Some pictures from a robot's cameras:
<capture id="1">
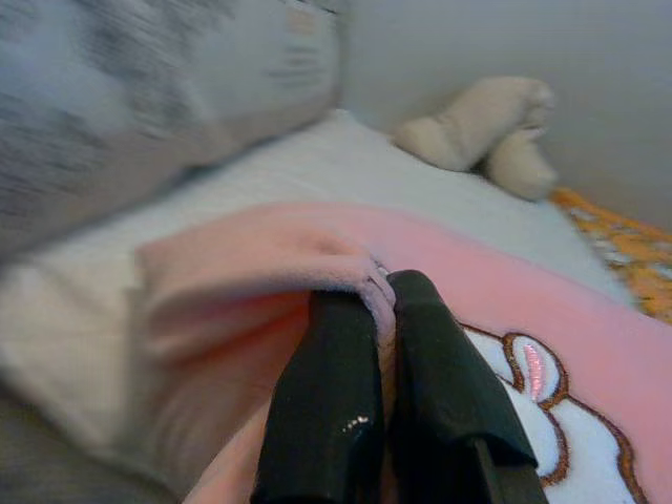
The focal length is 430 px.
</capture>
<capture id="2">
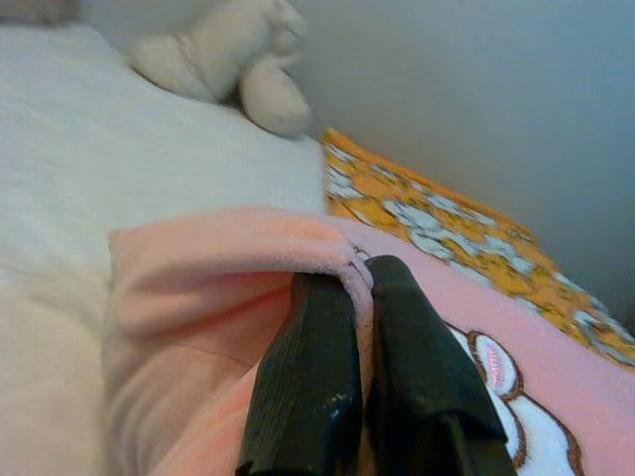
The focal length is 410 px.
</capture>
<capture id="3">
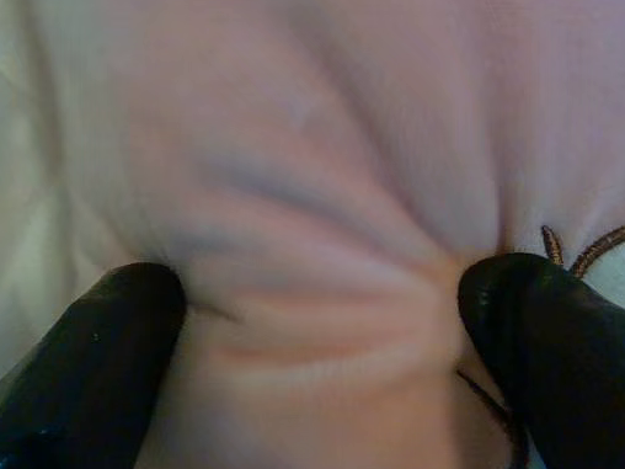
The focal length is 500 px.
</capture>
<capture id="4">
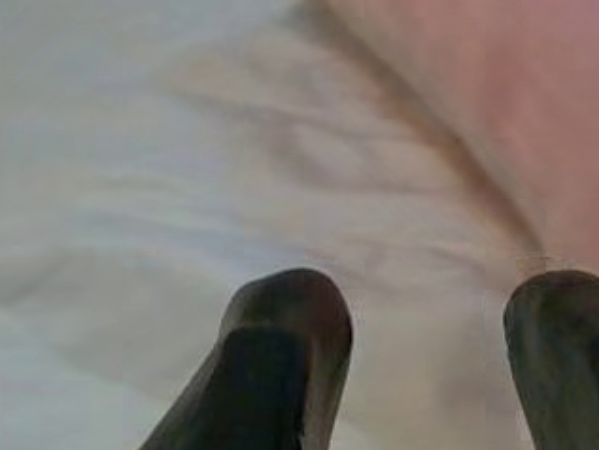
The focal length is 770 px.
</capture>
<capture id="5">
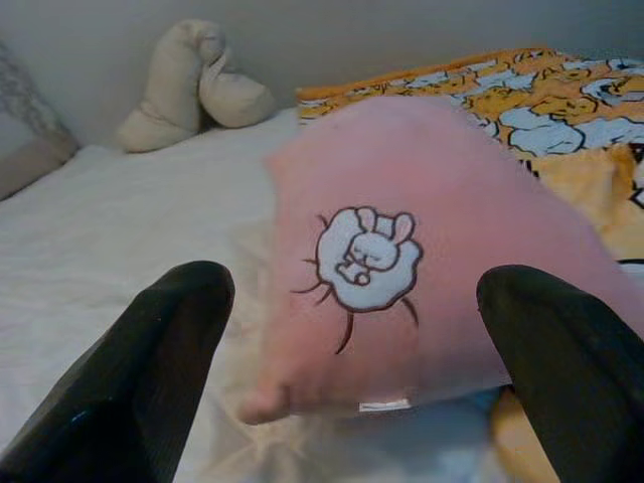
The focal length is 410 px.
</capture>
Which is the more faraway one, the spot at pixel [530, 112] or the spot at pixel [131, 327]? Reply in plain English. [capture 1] The spot at pixel [530, 112] is further away.
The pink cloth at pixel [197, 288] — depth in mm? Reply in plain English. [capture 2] I'd say 121 millimetres.
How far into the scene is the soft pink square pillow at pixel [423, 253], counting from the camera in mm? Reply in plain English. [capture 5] Around 246 millimetres.
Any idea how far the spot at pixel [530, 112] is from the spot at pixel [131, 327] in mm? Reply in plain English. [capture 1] Around 1169 millimetres, point to point.
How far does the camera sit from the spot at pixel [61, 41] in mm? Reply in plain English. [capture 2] Roughly 920 millimetres from the viewpoint.
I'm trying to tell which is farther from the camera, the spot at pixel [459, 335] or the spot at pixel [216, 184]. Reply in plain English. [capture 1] Probably the spot at pixel [216, 184].
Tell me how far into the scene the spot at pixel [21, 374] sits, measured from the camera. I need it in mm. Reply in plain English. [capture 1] It's about 301 millimetres away.
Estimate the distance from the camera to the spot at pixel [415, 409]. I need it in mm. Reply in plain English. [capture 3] I'd estimate 90 millimetres.
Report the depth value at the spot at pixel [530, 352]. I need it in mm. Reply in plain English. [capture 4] About 98 millimetres.
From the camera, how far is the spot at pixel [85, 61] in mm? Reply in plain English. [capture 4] It's about 524 millimetres away.
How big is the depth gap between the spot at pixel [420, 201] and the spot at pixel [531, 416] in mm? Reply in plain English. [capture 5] Around 191 millimetres deeper.
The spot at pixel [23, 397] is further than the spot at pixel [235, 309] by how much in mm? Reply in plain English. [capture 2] The spot at pixel [23, 397] is farther by 151 millimetres.
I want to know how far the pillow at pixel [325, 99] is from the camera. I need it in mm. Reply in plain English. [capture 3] Somewhere near 80 millimetres.
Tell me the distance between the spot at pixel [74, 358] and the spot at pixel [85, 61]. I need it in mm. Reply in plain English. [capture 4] I get 286 millimetres.
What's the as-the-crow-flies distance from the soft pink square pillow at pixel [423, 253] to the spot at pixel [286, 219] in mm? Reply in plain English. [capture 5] 116 millimetres
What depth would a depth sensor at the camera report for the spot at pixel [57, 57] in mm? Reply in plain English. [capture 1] 332 millimetres, roughly.
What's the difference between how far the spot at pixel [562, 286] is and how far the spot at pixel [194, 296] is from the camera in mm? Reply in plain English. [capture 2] By about 877 millimetres.
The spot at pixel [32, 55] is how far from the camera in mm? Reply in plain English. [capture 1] It's about 314 millimetres away.
